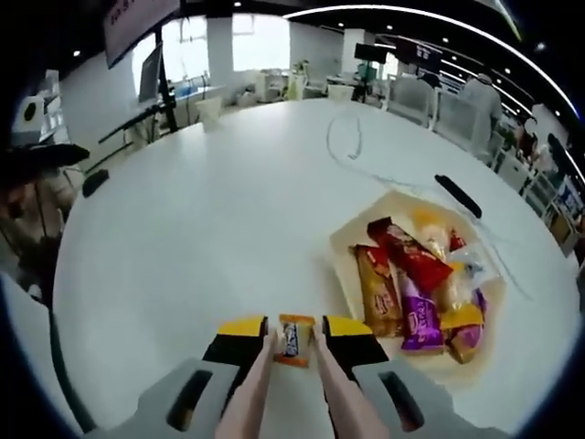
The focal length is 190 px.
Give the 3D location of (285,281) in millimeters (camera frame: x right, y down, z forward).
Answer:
(-9, 47, 161)

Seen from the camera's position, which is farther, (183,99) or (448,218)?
(183,99)

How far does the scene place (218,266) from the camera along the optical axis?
0.168 m

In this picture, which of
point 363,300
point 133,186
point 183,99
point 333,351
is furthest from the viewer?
point 183,99

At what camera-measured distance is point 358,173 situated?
0.925ft

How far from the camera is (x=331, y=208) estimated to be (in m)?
0.225

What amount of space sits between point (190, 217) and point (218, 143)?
231mm

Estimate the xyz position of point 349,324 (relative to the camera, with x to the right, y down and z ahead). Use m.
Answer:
(0.028, 0.050, 0.088)

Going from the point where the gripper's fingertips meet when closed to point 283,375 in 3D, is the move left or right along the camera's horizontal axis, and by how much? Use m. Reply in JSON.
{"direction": "left", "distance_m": 0.020}

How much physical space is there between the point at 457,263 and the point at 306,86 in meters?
3.700

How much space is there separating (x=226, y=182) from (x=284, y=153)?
120 millimetres

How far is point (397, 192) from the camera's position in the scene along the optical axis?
19.8 cm

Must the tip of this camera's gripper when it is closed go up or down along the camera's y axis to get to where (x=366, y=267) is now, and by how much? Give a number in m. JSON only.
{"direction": "up", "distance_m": 0.022}

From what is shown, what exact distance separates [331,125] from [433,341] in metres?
0.493

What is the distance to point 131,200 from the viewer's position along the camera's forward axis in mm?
237

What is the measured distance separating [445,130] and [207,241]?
1.736 m

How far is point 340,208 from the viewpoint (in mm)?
224

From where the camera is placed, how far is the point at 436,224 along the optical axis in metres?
0.182

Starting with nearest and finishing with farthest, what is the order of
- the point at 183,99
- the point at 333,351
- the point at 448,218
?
the point at 333,351 < the point at 448,218 < the point at 183,99

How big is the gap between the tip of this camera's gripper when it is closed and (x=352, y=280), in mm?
38

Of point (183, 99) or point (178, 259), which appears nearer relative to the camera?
point (178, 259)

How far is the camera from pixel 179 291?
0.482 feet

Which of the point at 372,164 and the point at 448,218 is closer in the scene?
the point at 448,218

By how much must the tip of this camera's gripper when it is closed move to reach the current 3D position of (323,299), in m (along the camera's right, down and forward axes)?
(0.011, 0.004, 0.022)

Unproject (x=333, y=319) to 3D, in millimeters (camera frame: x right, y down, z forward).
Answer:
(20, 49, 92)

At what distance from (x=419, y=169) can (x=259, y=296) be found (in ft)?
1.177

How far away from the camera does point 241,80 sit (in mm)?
3465
